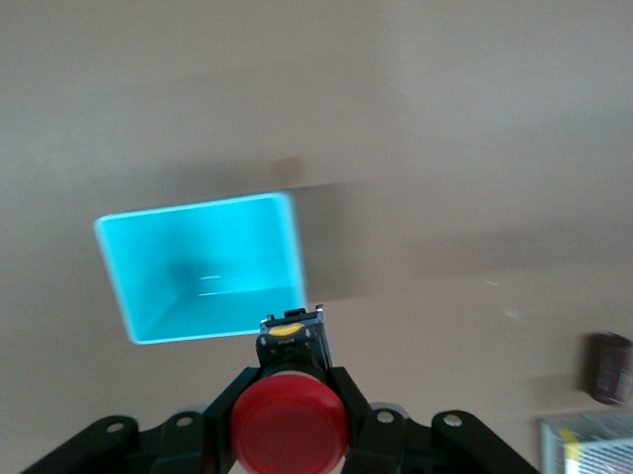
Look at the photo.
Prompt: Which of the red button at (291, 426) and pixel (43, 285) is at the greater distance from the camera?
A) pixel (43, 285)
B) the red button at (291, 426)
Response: A)

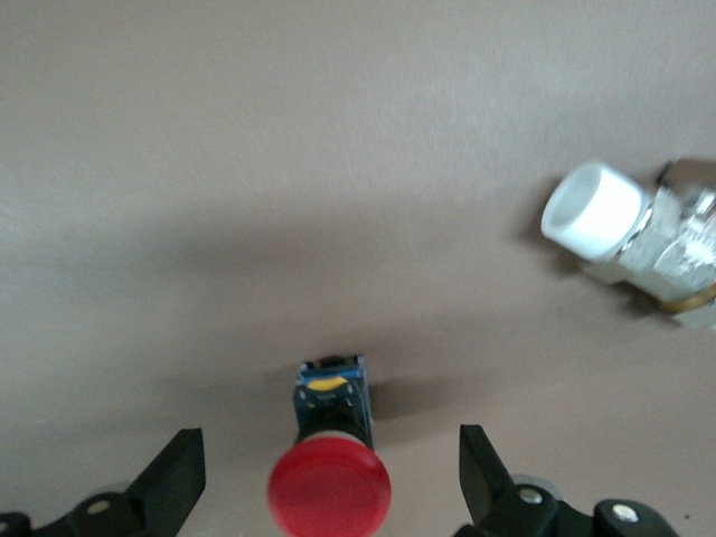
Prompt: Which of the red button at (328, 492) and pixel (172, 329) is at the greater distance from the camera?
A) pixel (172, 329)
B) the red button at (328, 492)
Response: A)

